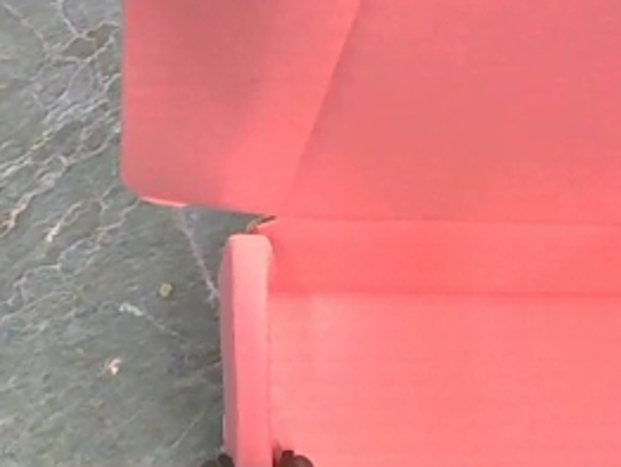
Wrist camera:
[INFO] the point at 93,444 to the point at 430,22 depth separation: 7.2 cm
[INFO] range delta the point at 31,444 minus the point at 254,297: 3.7 cm
[INFO] est. distance the point at 430,22 to the point at 427,449: 8.3 cm
[INFO] range to the point at 242,361: 12.4 cm
[INFO] camera-to-point at 427,449 distance: 15.4 cm
[INFO] distance from camera to the point at 162,295: 17.2 cm
